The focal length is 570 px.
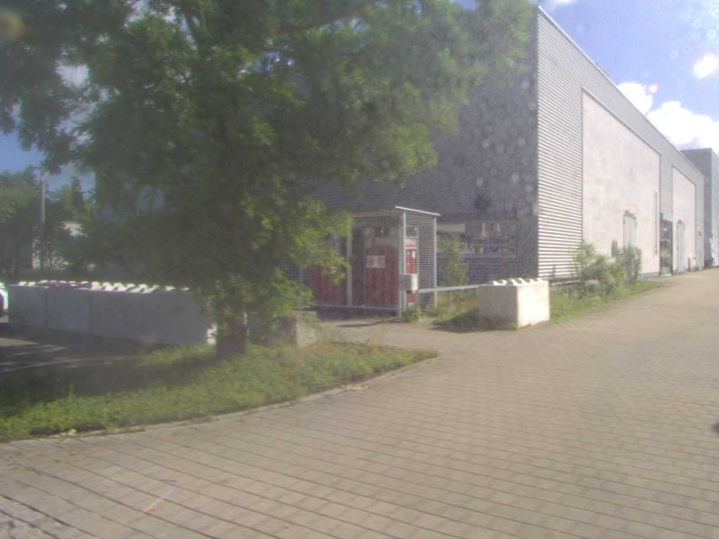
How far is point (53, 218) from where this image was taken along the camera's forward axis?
2584 centimetres

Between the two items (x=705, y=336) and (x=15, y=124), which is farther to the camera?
(x=705, y=336)

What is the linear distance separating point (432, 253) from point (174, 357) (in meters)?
6.54

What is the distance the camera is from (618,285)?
20.1 m

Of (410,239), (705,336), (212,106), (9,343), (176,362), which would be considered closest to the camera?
(212,106)

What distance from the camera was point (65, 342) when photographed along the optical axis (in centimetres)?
1033

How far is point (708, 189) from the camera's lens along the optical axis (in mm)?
55194

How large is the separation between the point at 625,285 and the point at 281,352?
16.2 metres

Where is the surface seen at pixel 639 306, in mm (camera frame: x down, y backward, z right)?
(932, -14100, 7276)

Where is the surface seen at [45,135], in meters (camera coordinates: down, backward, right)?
(-1.72, -8.19, -4.14)

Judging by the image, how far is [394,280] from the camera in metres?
12.5

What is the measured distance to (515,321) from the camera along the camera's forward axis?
1010 cm

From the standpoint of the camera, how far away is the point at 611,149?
23797 mm

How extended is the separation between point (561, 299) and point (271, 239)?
9.22 metres

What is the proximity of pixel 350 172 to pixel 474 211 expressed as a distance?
11448 mm

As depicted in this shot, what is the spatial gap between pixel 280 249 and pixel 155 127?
6.18 ft

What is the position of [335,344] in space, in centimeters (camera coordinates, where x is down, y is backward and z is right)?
(111, -892, -34)

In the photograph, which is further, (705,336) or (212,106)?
(705,336)

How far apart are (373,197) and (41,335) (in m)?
12.0

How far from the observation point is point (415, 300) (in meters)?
12.7

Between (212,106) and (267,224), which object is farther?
(267,224)

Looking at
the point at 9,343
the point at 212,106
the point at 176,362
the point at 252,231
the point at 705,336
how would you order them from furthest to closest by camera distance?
the point at 9,343 > the point at 705,336 > the point at 176,362 > the point at 252,231 > the point at 212,106

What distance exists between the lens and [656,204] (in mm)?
31613
